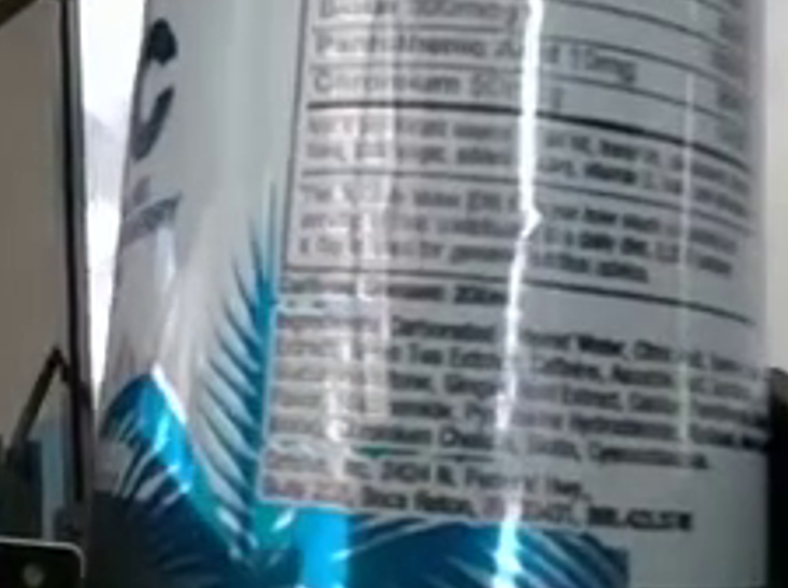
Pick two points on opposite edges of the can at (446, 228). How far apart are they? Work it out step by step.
Real size ≈ 5.1 cm
Opposite edges: (123, 223), (761, 233)
Size in the image = √((761 − 123)² + (233 − 223)²) = 638 px
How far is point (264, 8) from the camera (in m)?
0.086
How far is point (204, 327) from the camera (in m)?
0.083
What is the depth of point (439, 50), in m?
0.081
